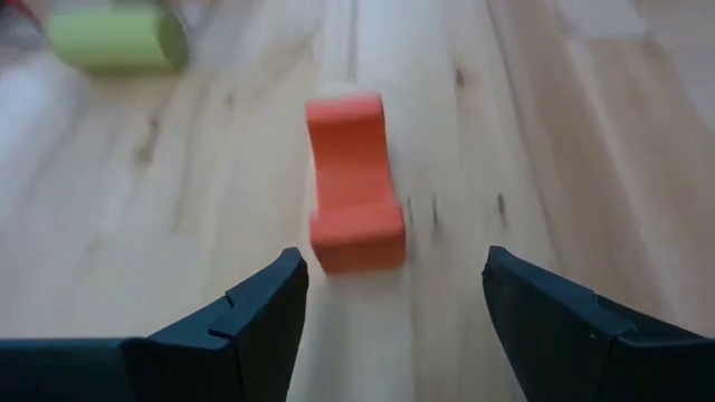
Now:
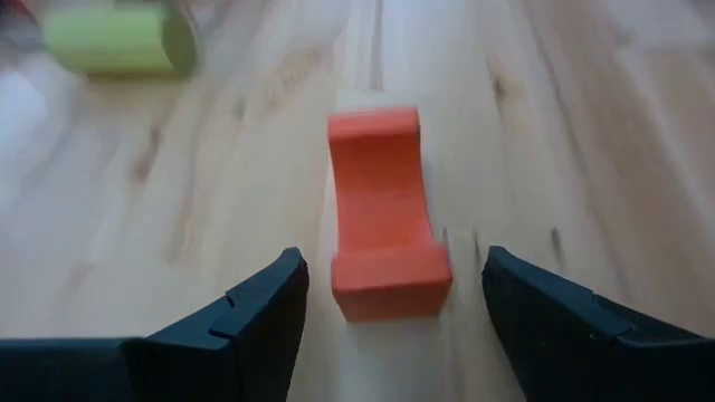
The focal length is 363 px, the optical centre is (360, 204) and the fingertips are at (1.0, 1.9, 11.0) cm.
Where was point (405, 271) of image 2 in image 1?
[370, 226]
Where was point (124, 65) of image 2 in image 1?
[123, 61]
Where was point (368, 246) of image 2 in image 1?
[340, 205]
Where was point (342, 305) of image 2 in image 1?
[320, 258]
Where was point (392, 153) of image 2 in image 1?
[361, 133]
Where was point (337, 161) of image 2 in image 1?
[315, 141]
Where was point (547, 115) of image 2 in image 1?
[500, 100]
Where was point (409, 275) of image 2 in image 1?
[373, 229]
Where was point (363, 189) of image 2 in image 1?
[337, 164]
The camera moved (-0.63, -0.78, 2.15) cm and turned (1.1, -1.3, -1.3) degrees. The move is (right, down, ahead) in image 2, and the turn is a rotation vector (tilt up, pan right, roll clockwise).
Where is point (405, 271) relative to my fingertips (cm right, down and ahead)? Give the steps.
In image 1: (370, 226)
Lens distortion: small
With the camera's turn undone = (370, 226) rotated by (-1.1, 1.3, 1.3) degrees = (378, 233)
Disparity in y = 233 - 271 = -38 px
Pixels from centre = 233 - 204 = 29 px
Depth = (focal length * move down - pixels from centre * move ahead) / disparity = (363 * (-0.78) - 29 * 2.15) / (-38) = (-283.14 - 62.35) / (-38) = -345.49 / (-38) = 9.1 cm
Right of the camera = (x - centre x) * depth / focal length = (405 - 360) * 9.1 / 363 = 1.1 cm
Down from the camera = (y - centre y) * depth / focal length = (271 - 204) * 9.1 / 363 = 1.7 cm
From the fingertips = (right, down, depth) - fingertips = (1.1, 1.7, 9.1) - (1.0, 1.9, 11.0) = (0.1, -0.2, -1.9) cm
Would the fingertips close on that exact spot? yes
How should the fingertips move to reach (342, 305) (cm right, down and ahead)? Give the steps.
In image 1: (320, 258)
Lens distortion: small
With the camera's turn undone = (320, 258) rotated by (-1.1, 1.3, 1.3) degrees = (327, 264)
Disparity in y = 264 - 305 = -41 px
Pixels from centre = 264 - 204 = 60 px
Depth = (focal length * move down - pixels from centre * move ahead) / disparity = (363 * (-0.78) - 60 * 2.15) / (-41) = (-283.14 - 129) / (-41) = -412.14 / (-41) = 10.1 cm
Right of the camera = (x - centre x) * depth / focal length = (342 - 360) * 10.1 / 363 = -0.5 cm
Down from the camera = (y - centre y) * depth / focal length = (305 - 204) * 10.1 / 363 = 2.8 cm
From the fingertips = (right, down, depth) - fingertips = (-0.5, 2.8, 10.1) - (1.0, 1.9, 11.0) = (-1.5, 0.9, -0.9) cm
Would the fingertips close on that exact spot? yes
